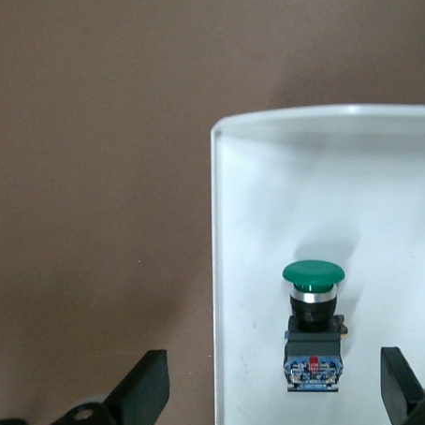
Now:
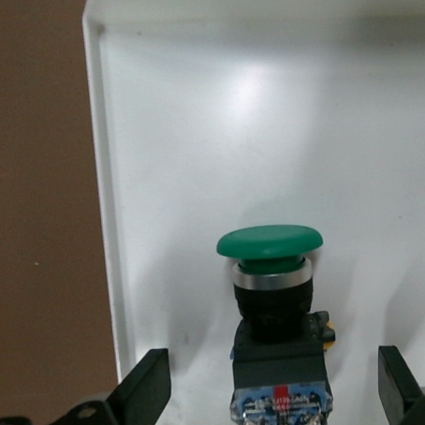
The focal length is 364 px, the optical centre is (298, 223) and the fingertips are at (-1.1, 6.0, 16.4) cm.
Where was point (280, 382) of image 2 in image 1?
[313, 354]
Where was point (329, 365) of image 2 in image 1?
[342, 347]
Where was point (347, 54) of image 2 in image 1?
[370, 158]
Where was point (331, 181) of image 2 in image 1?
[353, 235]
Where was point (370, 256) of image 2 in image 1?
[373, 283]
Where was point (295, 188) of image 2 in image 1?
[330, 238]
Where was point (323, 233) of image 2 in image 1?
[345, 270]
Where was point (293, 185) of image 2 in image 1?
[329, 236]
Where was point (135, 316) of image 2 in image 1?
[225, 308]
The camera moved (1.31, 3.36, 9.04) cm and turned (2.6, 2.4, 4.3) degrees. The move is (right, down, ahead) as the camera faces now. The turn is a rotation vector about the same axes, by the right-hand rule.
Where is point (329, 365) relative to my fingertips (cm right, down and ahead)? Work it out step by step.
Same point in image 1: (342, 347)
Lens distortion: small
With the camera's turn undone = (342, 347) rotated by (-2.6, -2.4, -4.3) degrees = (337, 362)
Disparity in x = 337 - 329 = 8 px, too small to triangulate
Estimated depth ≈ 16.0 cm
Right of the camera = (x - centre x) × depth / focal length = (329 - 298) × 16.0 / 364 = 1.4 cm
Down from the camera = (y - centre y) × depth / focal length = (365 - 223) × 16.0 / 364 = 6.2 cm
From the fingertips = (right, down, depth) - fingertips = (1.4, 6.2, 16.0) - (-1.1, 6.0, 16.4) = (2.5, 0.2, -0.4) cm
Between the fingers? maybe
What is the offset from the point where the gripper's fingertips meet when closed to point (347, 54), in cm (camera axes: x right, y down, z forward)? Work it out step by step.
Same point in image 1: (370, 158)
Lens distortion: small
With the camera's turn undone = (370, 158) rotated by (-2.6, -2.4, -4.3) degrees = (349, 171)
Disparity in y = 171 - 54 = 117 px
Pixels from centre = 171 - 223 = -52 px
Depth = (focal length × move down - pixels from centre × move ahead) / disparity = (364 × 3.36 - (-52) × 9.04) / 117 = (1223.04 - (-470.08)) / 117 = 1693.12 / 117 = 14.5 cm
Right of the camera = (x - centre x) × depth / focal length = (347 - 298) × 14.5 / 364 = 2.0 cm
Down from the camera = (y - centre y) × depth / focal length = (54 - 223) × 14.5 / 364 = -6.7 cm
From the fingertips = (right, down, depth) - fingertips = (2.0, -6.7, 14.5) - (-1.1, 6.0, 16.4) = (3.1, -12.7, -1.9) cm
Between the fingers? no
